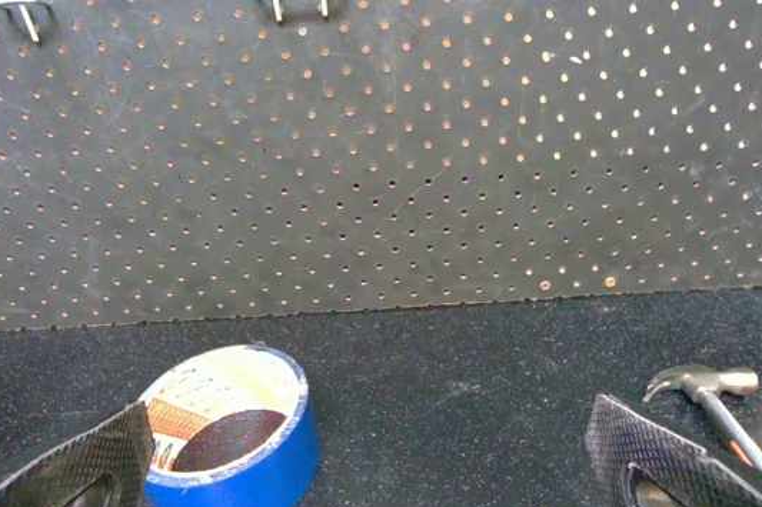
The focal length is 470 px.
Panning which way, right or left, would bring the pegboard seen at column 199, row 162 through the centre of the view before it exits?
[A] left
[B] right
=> A
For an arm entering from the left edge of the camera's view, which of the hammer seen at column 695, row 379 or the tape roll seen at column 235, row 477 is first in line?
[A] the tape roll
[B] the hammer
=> A
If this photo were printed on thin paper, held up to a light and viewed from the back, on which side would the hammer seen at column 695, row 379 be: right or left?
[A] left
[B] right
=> A
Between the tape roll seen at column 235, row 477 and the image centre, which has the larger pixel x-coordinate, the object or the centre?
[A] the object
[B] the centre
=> B
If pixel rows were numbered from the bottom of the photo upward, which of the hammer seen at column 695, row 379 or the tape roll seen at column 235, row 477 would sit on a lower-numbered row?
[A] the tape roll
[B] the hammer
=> A
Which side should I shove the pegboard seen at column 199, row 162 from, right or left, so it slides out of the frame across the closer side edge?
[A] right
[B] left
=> A
